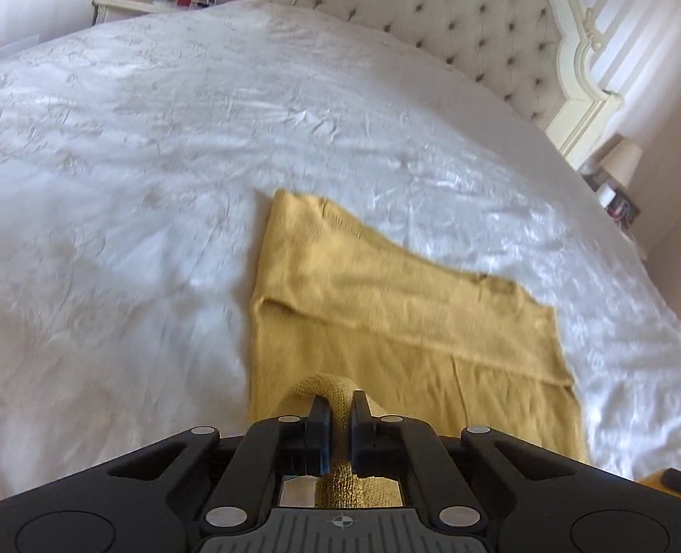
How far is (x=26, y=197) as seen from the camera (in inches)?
10.68

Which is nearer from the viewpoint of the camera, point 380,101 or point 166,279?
point 166,279

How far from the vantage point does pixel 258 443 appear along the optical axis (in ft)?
0.279

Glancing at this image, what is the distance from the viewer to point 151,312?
0.271 meters

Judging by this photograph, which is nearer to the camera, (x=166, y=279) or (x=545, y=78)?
(x=166, y=279)

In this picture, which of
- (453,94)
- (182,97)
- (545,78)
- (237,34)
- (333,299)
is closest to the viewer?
(333,299)

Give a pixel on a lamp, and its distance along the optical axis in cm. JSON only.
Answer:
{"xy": [623, 163], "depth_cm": 156.4}

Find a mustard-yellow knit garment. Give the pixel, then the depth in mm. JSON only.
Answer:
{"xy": [398, 322], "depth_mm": 380}

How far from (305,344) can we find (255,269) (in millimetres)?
88

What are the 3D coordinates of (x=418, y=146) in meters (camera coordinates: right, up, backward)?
(0.170, 0.288, -0.818)

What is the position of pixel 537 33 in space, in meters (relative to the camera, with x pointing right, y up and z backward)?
(0.865, 1.106, -1.339)

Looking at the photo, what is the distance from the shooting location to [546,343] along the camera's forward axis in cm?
47.2

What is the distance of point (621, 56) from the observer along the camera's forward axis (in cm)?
131.3

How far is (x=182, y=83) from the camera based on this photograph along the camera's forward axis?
0.572 metres

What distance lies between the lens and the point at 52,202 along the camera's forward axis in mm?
287

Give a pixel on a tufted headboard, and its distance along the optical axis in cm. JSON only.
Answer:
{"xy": [453, 20], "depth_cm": 138.0}

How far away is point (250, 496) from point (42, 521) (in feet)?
0.136

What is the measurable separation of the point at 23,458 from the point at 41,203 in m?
0.235

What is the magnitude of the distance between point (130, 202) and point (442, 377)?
0.340 meters

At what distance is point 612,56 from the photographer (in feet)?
4.363

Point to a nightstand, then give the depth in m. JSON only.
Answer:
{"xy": [134, 3], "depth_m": 1.142}

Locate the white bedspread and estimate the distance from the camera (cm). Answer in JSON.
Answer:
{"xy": [107, 193], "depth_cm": 32.7}
